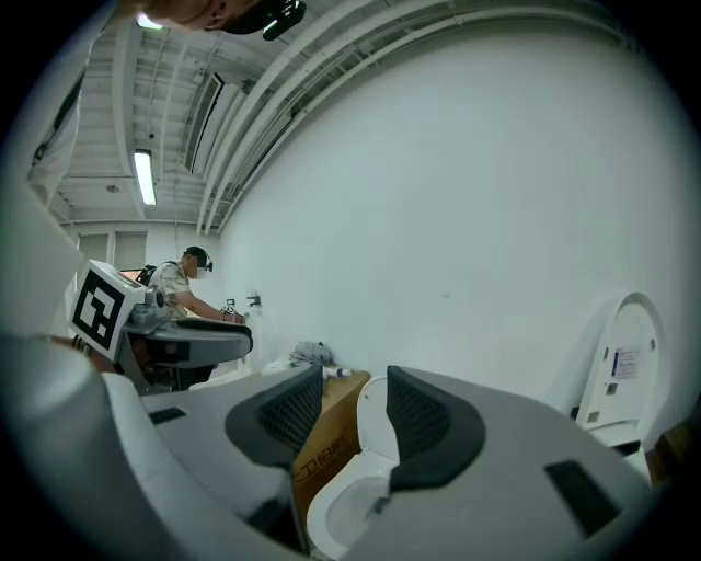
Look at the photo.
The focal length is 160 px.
how about the point at 269,150, is it farther than 2000 mm from the camera Answer: no
I'd like to know the distance between the point at 472,363 and the point at 485,193. (Unit: mm) A rough figure will do. Answer: around 633 mm
Identify whichever of the point at 223,225 and the point at 472,363 lies farther from the camera. Answer: the point at 223,225
is the camera less than 990 mm away from the point at 503,265 Answer: yes
Can you tell how far the point at 485,193 is from the camera? (Unit: mm) A rough figure will do. Answer: around 457 mm
Which sits in front relative to the camera, the point at 326,381 or the point at 249,231? Answer: the point at 326,381
